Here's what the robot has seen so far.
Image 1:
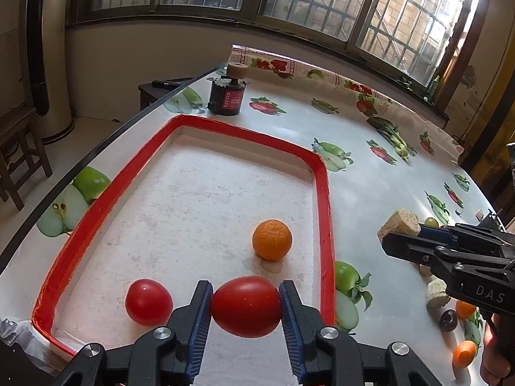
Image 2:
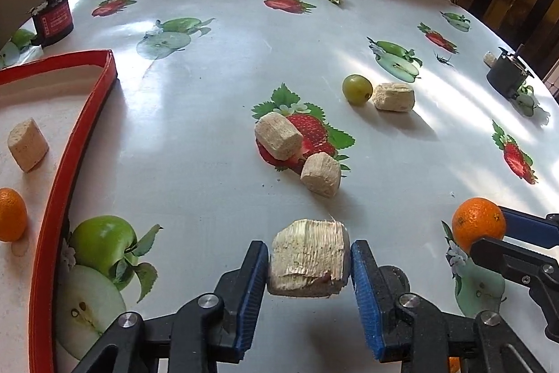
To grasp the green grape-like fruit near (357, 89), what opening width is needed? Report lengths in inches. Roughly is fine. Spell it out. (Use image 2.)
one inch
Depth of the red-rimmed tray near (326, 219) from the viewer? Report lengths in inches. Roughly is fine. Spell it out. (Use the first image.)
nine inches
